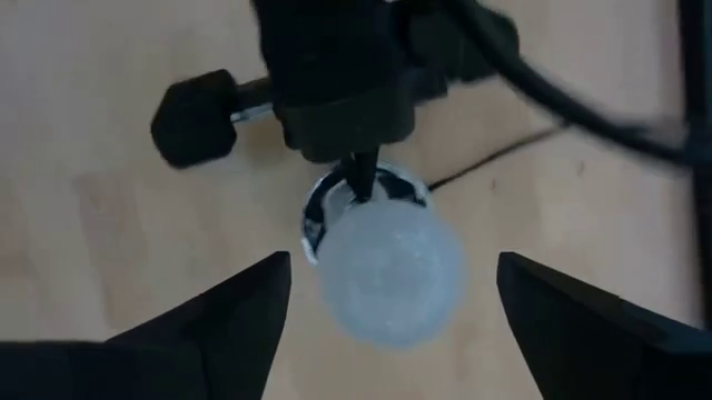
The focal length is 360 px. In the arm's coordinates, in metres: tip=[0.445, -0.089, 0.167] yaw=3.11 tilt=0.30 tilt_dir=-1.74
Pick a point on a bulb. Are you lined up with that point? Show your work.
Bulb: pixel (389, 256)
Going straight down, the gripper lands at: (384, 248)
Gap right in the picture ≈ 0.001 m
Gap up in the picture ≈ -0.003 m
Picture right, in the arm's axes = (cos(yaw), sin(yaw)) = (cos(3.11), sin(3.11)) = (-1.000, 0.032)
Picture up, in the arm's axes = (-sin(yaw), cos(yaw)) = (-0.032, -1.000)
Move = gap right · picture right + gap up · picture up = 0.001 · (-1.000, 0.032) + (-0.003) · (-0.032, -1.000) = (-0.001, 0.003) m
New position = tip + move = (0.445, -0.089) + (-0.001, 0.003) = (0.444, -0.086) m
Distance to move = √((-0.001)² + 0.003²) = 0.003 m
Lined up (within 0.02 m)? 0.003 < 0.02, so yes
